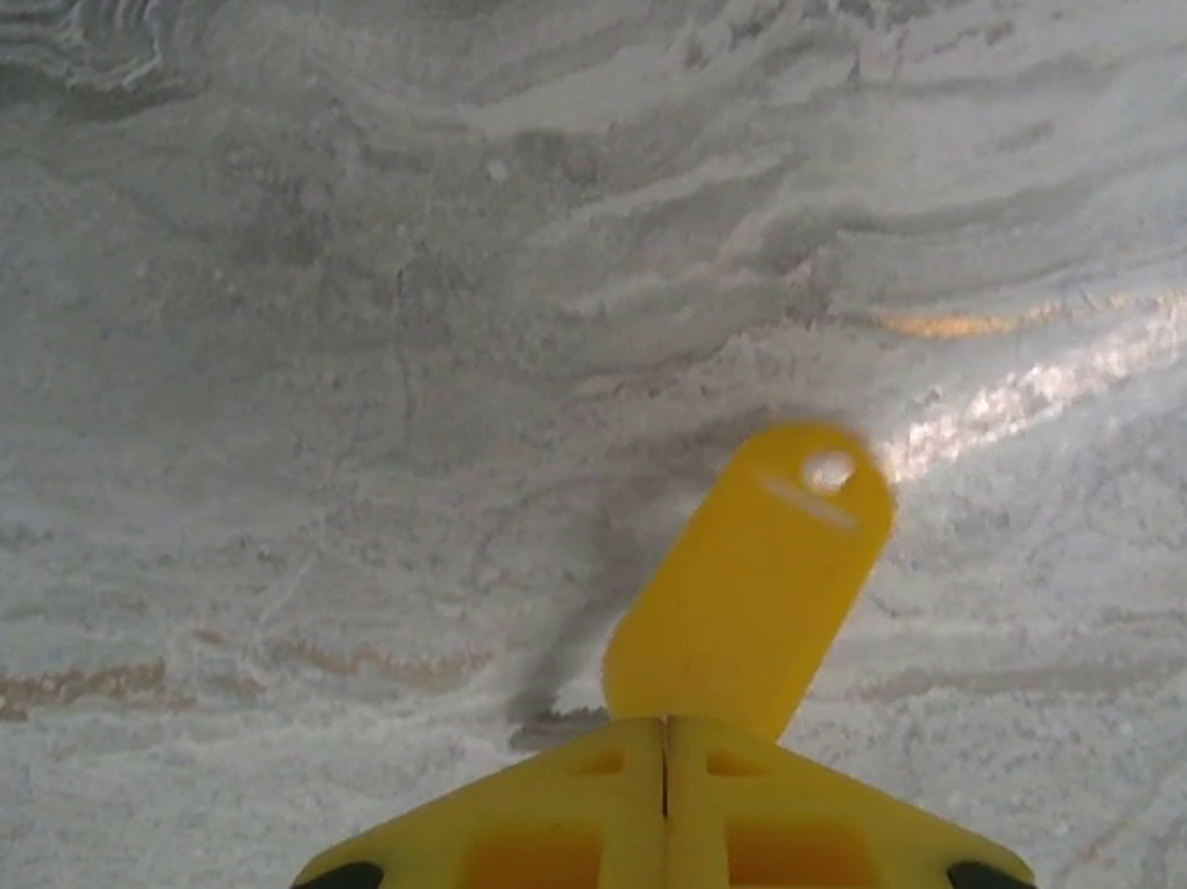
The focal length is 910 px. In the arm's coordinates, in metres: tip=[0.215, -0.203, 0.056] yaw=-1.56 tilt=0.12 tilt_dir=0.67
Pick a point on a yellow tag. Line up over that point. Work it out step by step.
Yellow tag: at (733, 626)
Where the gripper would land: (674, 652)
Gap right in the picture ~ 0.007 m
Gap up in the picture ~ 0.002 m
Picture right, in the arm's axes = (cos(yaw), sin(yaw)) = (cos(-1.56), sin(-1.56)) = (0.011, -1.000)
Picture up, in the arm's axes = (-sin(yaw), cos(yaw)) = (1.000, 0.011)
Move = gap right * picture right + gap up * picture up = 0.007 * (0.011, -1.000) + 0.002 * (1.000, 0.011) = (0.002, -0.007) m
Goal = tip + move = (0.215, -0.203) + (0.002, -0.007) = (0.217, -0.210) m
Distance to move = sqrt(0.002**2 + (-0.007)**2) = 0.007 m
Lined up to begin with (within 0.02 m)? 0.007 < 0.02, so yes
